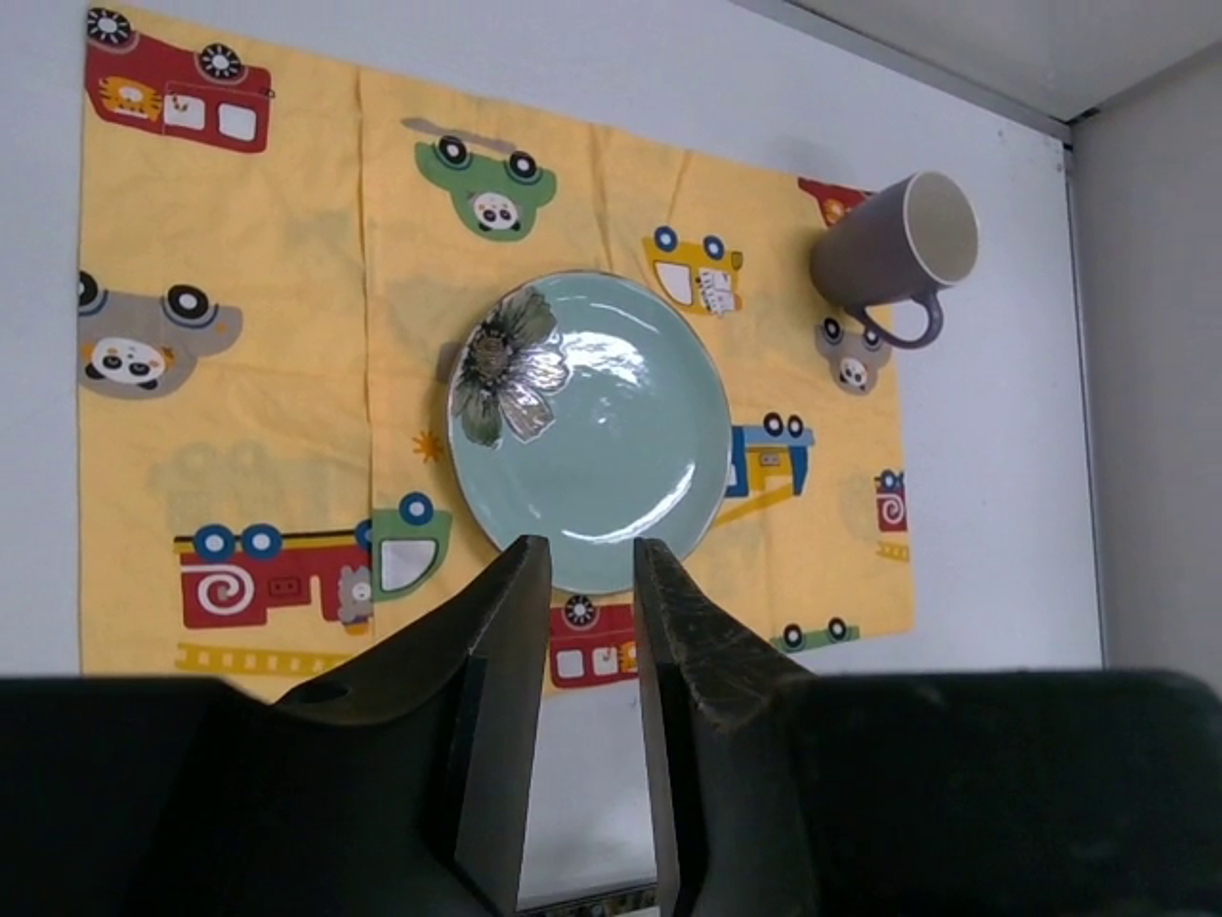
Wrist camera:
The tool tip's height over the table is 286 millimetres.
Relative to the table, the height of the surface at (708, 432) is 16 millimetres.
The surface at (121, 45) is 0 millimetres above the table.
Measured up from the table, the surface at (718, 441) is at 18 millimetres.
